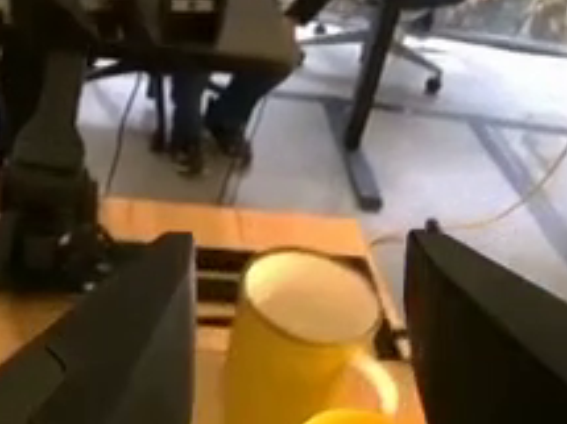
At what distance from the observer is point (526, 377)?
0.076m

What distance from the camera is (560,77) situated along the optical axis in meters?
4.388

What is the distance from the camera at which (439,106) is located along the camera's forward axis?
3750mm

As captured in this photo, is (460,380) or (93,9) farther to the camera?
(93,9)

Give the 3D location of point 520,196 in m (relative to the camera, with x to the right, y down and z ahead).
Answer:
(0.873, -0.067, 3.230)

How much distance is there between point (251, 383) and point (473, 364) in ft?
1.615

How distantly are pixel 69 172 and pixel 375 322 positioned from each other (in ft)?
1.343

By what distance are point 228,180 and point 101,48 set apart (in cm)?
228.9

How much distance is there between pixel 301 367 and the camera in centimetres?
54.3

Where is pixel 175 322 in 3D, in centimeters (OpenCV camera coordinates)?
(-1.0, 1.0, 8.2)

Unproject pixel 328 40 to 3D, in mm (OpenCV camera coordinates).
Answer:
(196, -762, 3744)

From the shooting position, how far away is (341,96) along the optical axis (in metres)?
3.601

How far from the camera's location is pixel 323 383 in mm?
551

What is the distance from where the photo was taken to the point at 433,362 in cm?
9.7

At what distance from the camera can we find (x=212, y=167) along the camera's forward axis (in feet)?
9.364

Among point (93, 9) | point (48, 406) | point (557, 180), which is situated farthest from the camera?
point (557, 180)

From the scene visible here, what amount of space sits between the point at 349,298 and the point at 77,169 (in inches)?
15.10

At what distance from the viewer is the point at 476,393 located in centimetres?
8.6

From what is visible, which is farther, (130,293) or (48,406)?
(130,293)

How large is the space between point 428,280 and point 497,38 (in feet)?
14.643

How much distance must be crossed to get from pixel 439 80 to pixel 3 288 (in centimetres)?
319.7

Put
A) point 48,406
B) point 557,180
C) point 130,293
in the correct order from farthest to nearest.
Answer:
point 557,180
point 130,293
point 48,406

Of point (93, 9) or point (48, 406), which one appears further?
point (93, 9)
